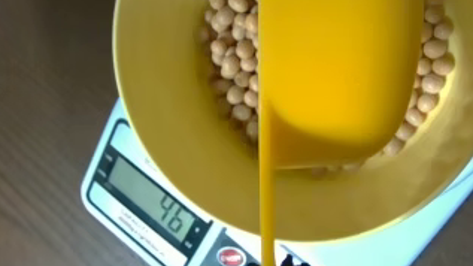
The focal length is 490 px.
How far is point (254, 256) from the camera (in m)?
0.223
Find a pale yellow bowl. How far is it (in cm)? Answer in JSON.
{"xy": [334, 206], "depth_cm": 15.8}
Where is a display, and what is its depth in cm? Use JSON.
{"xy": [155, 203], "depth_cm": 24.3}
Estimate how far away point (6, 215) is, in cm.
30.2
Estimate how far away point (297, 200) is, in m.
0.165
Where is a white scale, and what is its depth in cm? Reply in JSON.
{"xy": [196, 250], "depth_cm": 23.6}
